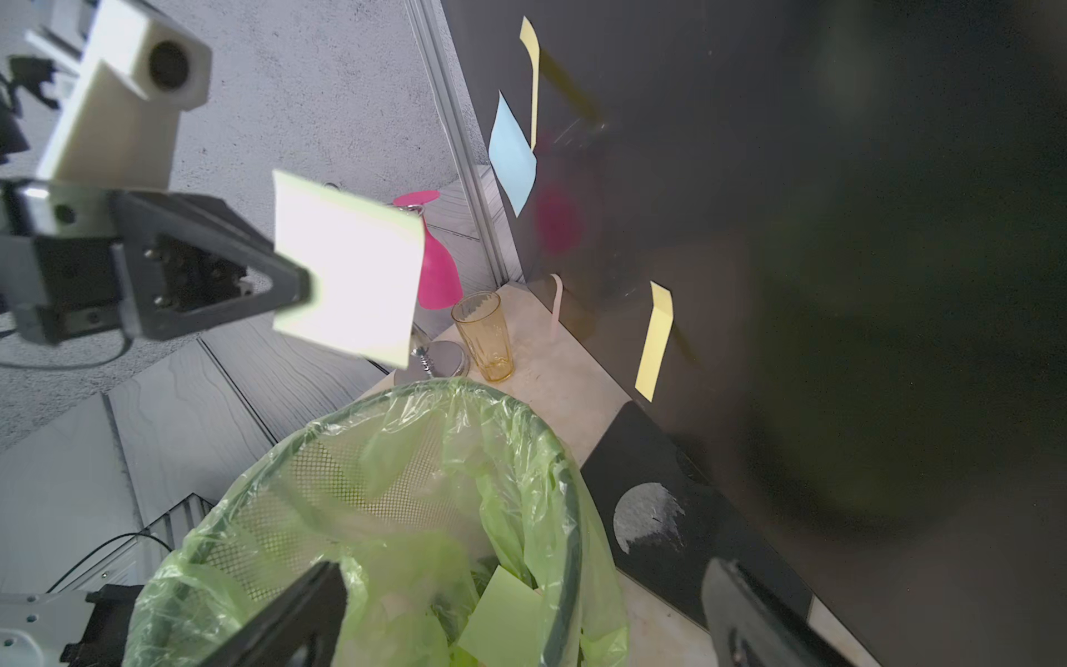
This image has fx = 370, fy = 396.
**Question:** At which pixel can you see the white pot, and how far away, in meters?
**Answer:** I can't find the white pot in this picture.

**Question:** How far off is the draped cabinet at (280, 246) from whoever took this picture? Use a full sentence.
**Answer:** I can't spot any draped cabinet.

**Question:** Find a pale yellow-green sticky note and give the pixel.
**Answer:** (345, 270)

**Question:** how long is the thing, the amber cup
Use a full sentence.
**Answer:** Lengthwise, the amber cup comes in at around 0.144 m.

